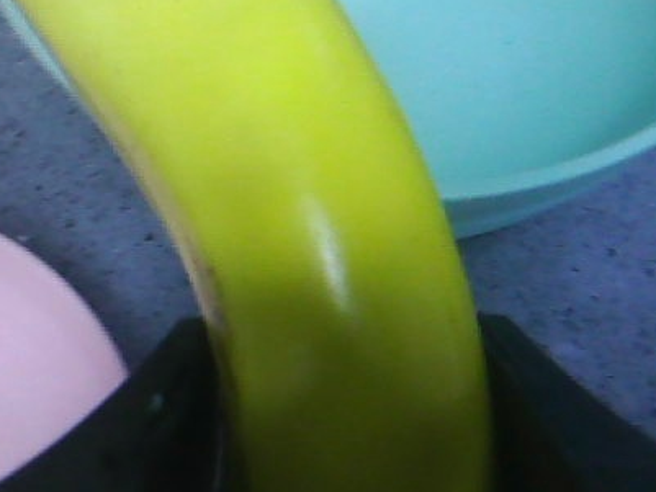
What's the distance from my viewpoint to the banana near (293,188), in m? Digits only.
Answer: 0.085
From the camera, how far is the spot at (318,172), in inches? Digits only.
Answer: 3.4
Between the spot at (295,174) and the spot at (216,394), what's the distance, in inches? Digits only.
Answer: 1.3
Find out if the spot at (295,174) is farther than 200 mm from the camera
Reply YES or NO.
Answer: NO
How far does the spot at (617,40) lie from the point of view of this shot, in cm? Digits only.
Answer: 23.2
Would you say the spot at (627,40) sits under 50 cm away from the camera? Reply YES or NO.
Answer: YES
